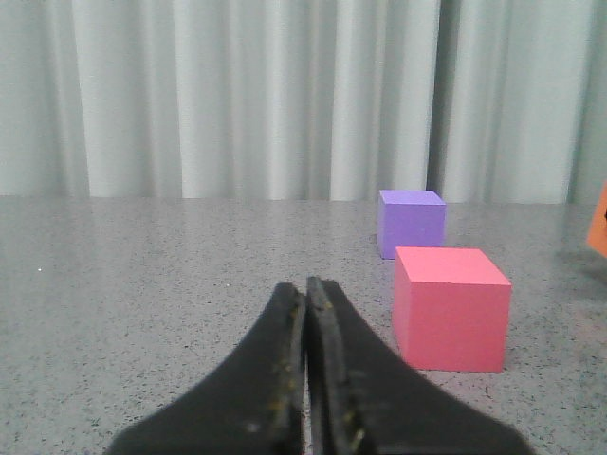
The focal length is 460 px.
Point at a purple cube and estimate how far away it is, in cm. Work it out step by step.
Position in the image: (410, 215)
Opposite edges: (378, 224), (444, 225)
Size in pixels = sqrt((444 - 378)^2 + (225 - 224)^2) = 66 px
Real size: about 6.6 cm
Depth = focal length * real size / size in pixels = 460 * 6.6 / 66 = 46.0 cm
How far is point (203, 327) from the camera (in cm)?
34.0
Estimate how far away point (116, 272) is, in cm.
43.9
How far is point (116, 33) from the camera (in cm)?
67.1
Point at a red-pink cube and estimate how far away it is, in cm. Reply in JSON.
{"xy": [451, 293], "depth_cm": 27.8}
